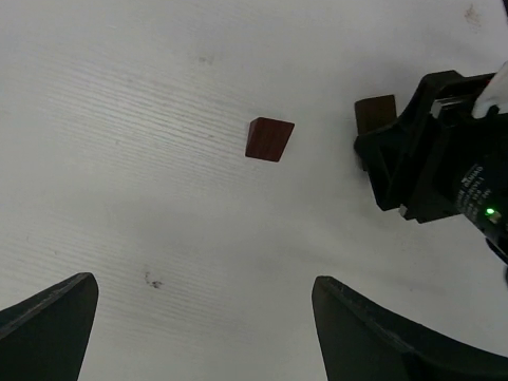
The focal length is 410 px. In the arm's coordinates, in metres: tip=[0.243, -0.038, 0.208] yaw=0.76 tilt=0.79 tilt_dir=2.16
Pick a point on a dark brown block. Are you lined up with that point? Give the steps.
Dark brown block: pixel (375, 113)
Spot straight below the gripper: (173, 231)
Offset right in the picture ~ 0.164 m
Offset up in the picture ~ 0.098 m
Picture right, in the arm's axes = (cos(yaw), sin(yaw)) = (cos(0.76), sin(0.76)) = (0.725, 0.689)
Picture up, in the arm's axes = (-sin(yaw), cos(yaw)) = (-0.689, 0.725)
Move = offset right * picture right + offset up * picture up = 0.164 * (0.725, 0.689) + 0.098 * (-0.689, 0.725) = (0.051, 0.184) m
New position = tip + move = (0.243, -0.038) + (0.051, 0.184) = (0.294, 0.146) m
Distance to move = sqrt(0.051**2 + 0.184**2) = 0.191 m
Lined up (within 0.02 m)? 0.191 >= 0.02, so no
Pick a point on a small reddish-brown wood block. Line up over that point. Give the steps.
Small reddish-brown wood block: pixel (269, 134)
Spot straight below the gripper: (173, 231)
Offset right in the picture ~ 0.074 m
Offset up in the picture ~ 0.078 m
Picture right, in the arm's axes = (cos(yaw), sin(yaw)) = (cos(0.76), sin(0.76)) = (0.725, 0.689)
Picture up, in the arm's axes = (-sin(yaw), cos(yaw)) = (-0.689, 0.725)
Move = offset right * picture right + offset up * picture up = 0.074 * (0.725, 0.689) + 0.078 * (-0.689, 0.725) = (0.000, 0.108) m
New position = tip + move = (0.243, -0.038) + (0.000, 0.108) = (0.243, 0.070) m
Distance to move = sqrt(0.000**2 + 0.108**2) = 0.108 m
Lined up to begin with (within 0.02 m)? 0.108 >= 0.02, so no
